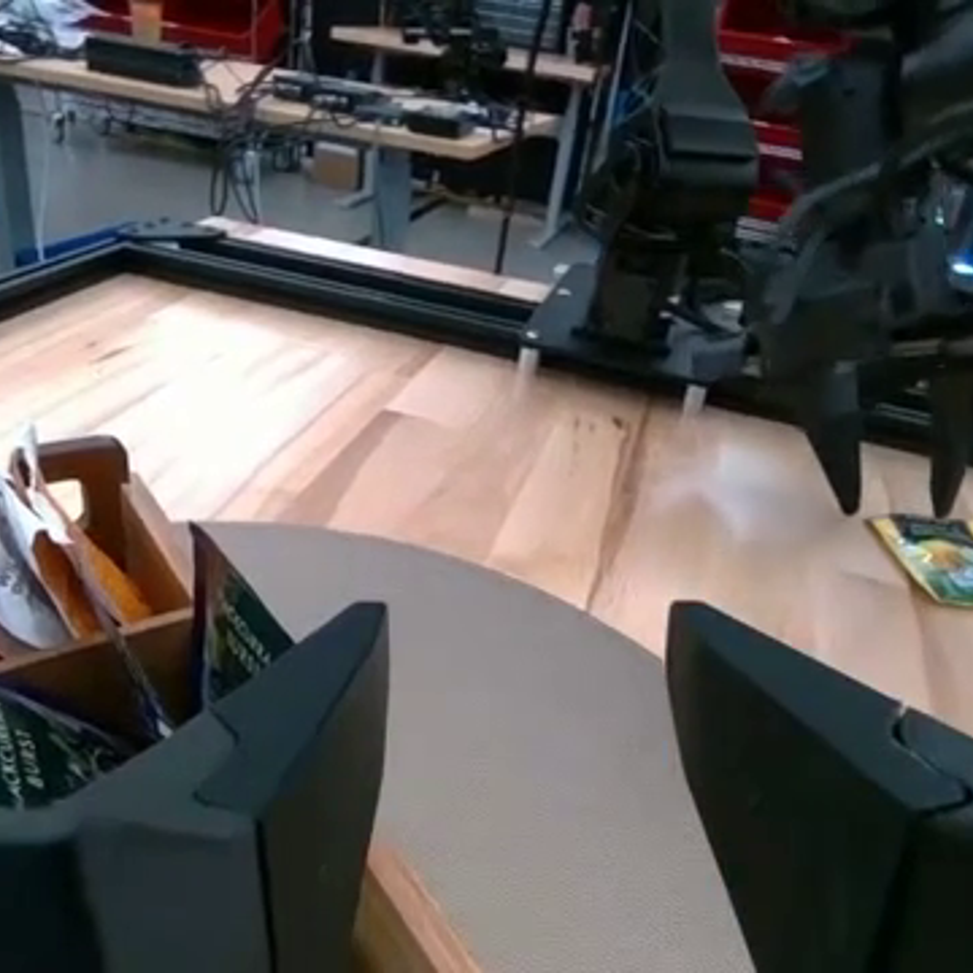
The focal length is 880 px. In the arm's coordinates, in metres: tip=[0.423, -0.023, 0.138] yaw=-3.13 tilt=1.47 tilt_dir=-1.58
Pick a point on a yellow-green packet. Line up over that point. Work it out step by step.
Yellow-green packet: at (952, 555)
Spot straight below the gripper: below the image
Gap right in the image ≈ 0.252 m
Gap up in the image ≈ 0.276 m
Image right, in the arm's axes = (cos(yaw), sin(yaw)) = (cos(-3.13), sin(-3.13)) = (-1.000, -0.012)
Image up, in the arm's axes = (-sin(yaw), cos(yaw)) = (0.012, -1.000)
Move = gap right × image right + gap up × image up = 0.252 × (-1.000, -0.012) + 0.276 × (0.012, -1.000) = (-0.249, -0.279) m
New position = tip + move = (0.423, -0.023) + (-0.249, -0.279) = (0.174, -0.302) m
Distance to move = √((-0.249)² + (-0.279)²) = 0.374 m
Lined up to begin with (within 0.02 m)? 0.374 ≥ 0.02, so no
